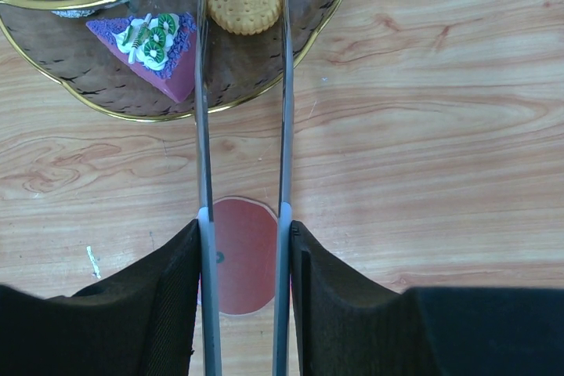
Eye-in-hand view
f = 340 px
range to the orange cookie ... 0.215 metres.
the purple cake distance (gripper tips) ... 0.129 metres.
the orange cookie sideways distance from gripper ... 0.005 metres left.
